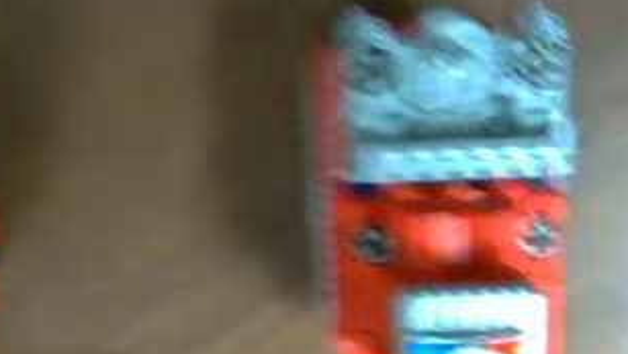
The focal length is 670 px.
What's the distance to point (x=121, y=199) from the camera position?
22.8 cm
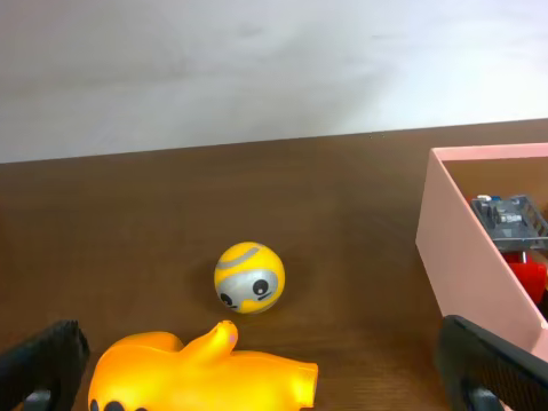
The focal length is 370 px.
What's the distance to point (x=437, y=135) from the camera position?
56.8 cm
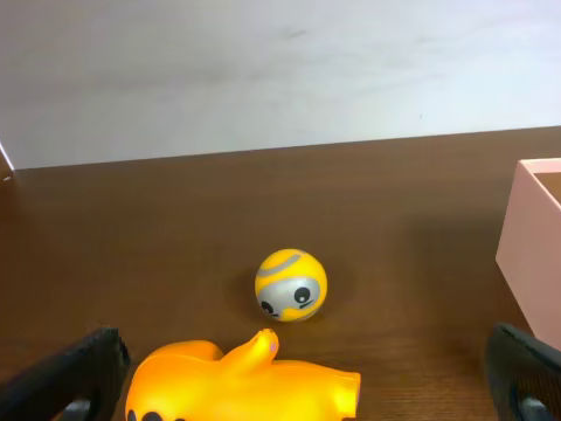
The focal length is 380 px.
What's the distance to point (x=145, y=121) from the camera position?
62.8 cm
